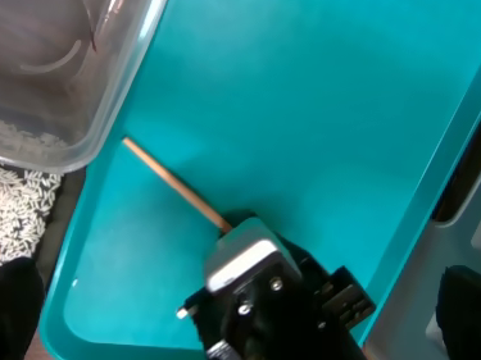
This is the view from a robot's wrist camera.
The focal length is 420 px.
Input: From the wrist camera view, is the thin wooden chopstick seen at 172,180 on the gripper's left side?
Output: Yep
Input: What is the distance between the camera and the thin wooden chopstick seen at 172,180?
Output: 30.7 centimeters
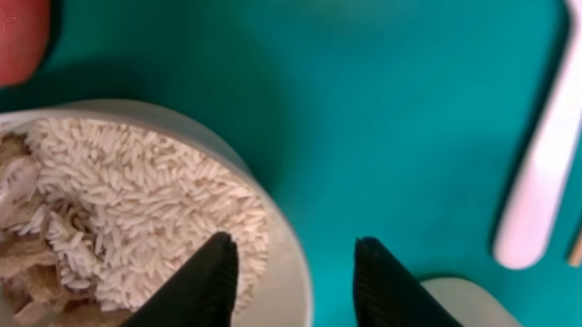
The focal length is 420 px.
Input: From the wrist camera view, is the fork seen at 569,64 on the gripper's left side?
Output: Nope
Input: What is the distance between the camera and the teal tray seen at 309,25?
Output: 13.9 centimeters
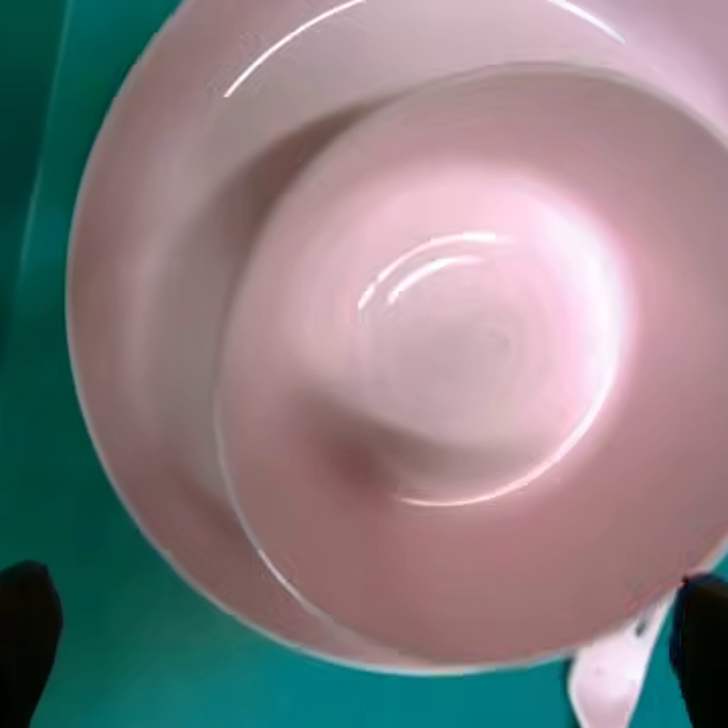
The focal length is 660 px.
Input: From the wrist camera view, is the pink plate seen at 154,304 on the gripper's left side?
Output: Yep
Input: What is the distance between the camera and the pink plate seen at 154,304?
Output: 15.3 centimeters
